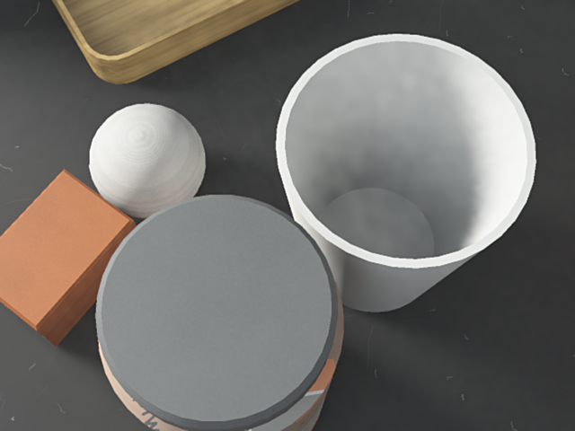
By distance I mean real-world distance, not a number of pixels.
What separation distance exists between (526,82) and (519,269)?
0.336ft

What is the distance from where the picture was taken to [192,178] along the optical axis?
0.36 m

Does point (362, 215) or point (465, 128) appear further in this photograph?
point (362, 215)

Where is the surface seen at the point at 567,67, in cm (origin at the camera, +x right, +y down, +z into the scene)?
(14.6, -7.7, 42.6)

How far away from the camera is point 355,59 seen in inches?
12.07

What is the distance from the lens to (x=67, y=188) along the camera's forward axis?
361 millimetres

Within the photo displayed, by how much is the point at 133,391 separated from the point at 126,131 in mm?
150

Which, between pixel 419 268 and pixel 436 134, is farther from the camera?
pixel 436 134

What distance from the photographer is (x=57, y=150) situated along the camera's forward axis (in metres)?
0.41

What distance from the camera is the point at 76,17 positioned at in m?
0.43

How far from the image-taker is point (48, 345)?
1.214 feet

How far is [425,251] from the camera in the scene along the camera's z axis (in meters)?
0.38

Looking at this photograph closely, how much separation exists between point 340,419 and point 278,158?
0.14 metres

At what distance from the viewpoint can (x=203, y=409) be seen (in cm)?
22.9

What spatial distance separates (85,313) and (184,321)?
0.15 metres

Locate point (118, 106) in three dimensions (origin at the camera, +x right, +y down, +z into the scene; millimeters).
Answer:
(-86, -55, 415)
